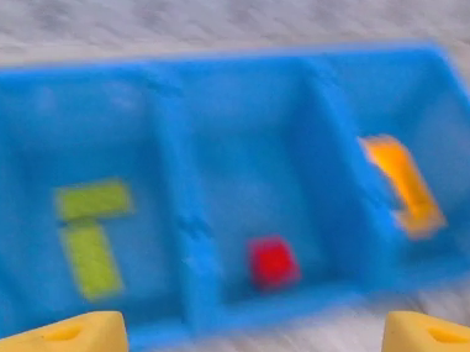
**Question:** Suppose the lime green lego at x=85, y=242 gets towed away from the red block at x=274, y=266. Which side of the lime green lego at x=85, y=242 is at the front, left or right?
**Answer:** Left

**Question:** If the image is given a quarter turn counterclockwise, would the red block at x=274, y=266 end up above or below the lime green lego at x=85, y=242?
**Answer:** Above

